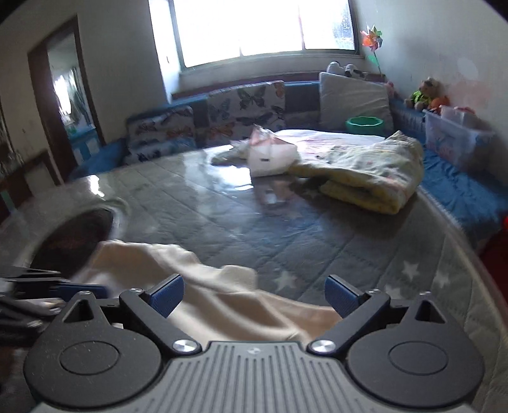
**Would the centre of the photo get closer to the green bowl at pixel (362, 125) if the green bowl at pixel (362, 125) were nudged slightly rightward?
A: no B: yes**
A

**If only the left half of the picture were kept, would the part of the cloth at pixel (378, 177) be cropped out?
A: yes B: no**
A

